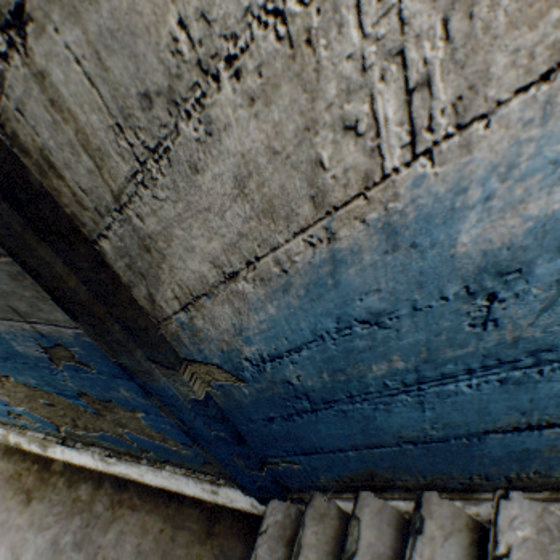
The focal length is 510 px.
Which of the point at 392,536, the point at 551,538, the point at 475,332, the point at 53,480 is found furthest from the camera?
the point at 53,480

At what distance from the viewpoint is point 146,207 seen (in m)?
1.02

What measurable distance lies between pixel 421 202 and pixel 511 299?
0.87ft

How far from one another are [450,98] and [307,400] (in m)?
1.03

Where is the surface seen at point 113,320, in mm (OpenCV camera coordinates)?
(-459, 114, 1373)

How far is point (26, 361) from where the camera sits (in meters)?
2.03

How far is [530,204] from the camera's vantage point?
30.2 inches

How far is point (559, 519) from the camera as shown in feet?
4.94

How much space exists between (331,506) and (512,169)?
1867mm

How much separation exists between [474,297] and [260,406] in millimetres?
907

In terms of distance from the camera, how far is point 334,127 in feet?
2.49

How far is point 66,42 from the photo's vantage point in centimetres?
76

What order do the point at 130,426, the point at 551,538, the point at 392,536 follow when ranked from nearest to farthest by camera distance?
the point at 551,538, the point at 392,536, the point at 130,426

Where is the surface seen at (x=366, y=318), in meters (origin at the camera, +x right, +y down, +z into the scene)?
(0.18, 0.09, 1.10)

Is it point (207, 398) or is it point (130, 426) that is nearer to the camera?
point (207, 398)

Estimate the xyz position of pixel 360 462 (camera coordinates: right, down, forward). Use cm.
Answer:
(28, 66, 180)

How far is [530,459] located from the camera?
139 cm

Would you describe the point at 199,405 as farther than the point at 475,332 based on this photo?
Yes

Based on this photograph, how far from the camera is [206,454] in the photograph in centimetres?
220

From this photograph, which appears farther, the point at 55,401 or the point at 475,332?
the point at 55,401

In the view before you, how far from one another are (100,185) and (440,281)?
0.67 m

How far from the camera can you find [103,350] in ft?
5.18

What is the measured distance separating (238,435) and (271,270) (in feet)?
3.50
